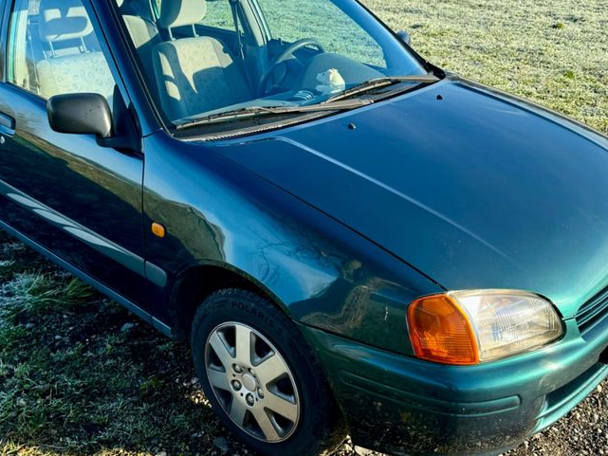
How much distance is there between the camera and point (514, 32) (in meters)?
10.8

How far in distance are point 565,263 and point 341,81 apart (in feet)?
4.64

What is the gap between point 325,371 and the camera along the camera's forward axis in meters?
2.15

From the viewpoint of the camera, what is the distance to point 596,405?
9.48ft

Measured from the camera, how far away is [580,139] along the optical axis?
2975 mm

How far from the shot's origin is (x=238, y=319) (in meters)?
2.35

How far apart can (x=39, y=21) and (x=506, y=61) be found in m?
7.11

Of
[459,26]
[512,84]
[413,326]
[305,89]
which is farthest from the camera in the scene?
[459,26]

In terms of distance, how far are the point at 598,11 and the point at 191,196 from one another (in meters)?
12.8

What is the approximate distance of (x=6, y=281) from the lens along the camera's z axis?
3.65m

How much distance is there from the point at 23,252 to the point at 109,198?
153cm

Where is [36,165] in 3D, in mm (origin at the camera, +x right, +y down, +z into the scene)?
(-1246, -292, 3044)

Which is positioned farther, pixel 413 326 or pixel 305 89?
pixel 305 89

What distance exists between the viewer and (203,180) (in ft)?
7.72

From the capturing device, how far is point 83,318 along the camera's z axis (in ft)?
11.0

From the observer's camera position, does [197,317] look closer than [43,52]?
Yes

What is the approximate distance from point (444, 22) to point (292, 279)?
419 inches

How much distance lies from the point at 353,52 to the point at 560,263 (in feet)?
5.78

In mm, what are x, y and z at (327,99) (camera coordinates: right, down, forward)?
(106, -583, 2985)

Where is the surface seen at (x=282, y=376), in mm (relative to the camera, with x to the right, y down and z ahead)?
(-77, 515, 2328)

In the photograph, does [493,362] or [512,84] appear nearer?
[493,362]

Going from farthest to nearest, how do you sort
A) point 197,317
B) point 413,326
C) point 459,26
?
point 459,26
point 197,317
point 413,326

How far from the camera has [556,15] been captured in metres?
12.4
